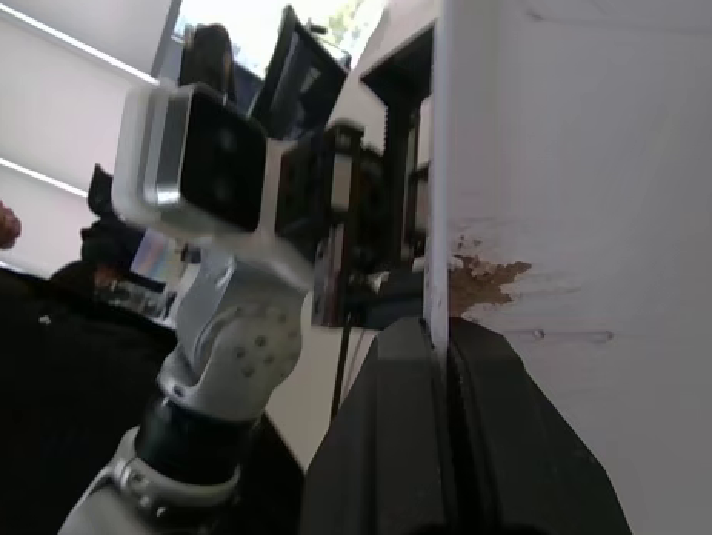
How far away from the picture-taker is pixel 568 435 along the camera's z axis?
0.220 ft

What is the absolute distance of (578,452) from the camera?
65 mm

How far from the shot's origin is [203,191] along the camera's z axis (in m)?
0.20

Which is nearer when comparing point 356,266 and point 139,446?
point 356,266

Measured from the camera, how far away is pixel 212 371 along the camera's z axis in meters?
0.28

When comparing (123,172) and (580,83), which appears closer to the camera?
(580,83)

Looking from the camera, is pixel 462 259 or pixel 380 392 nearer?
pixel 380 392

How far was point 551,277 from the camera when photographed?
0.11 m

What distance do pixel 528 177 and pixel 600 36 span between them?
0.131 ft

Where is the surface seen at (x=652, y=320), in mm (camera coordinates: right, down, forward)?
(57, 10, 114)

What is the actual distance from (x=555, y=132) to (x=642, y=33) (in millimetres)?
36

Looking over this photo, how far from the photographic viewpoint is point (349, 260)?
0.21 m

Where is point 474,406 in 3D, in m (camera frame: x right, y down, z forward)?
(0.014, 0.016, 0.070)

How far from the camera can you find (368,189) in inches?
8.80

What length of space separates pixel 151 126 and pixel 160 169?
1.5cm

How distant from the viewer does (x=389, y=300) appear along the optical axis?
0.20 m

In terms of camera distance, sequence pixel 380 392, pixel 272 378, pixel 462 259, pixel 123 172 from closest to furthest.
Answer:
pixel 380 392 < pixel 462 259 < pixel 123 172 < pixel 272 378

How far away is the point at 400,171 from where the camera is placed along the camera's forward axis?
9.08 inches

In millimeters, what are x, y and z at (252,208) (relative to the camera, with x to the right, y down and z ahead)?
(-37, -21, 219)

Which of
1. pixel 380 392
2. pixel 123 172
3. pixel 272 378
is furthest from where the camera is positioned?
pixel 272 378

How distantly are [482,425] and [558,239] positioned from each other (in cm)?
5.8

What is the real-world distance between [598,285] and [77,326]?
37.42 inches

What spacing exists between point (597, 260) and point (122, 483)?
27.2 centimetres
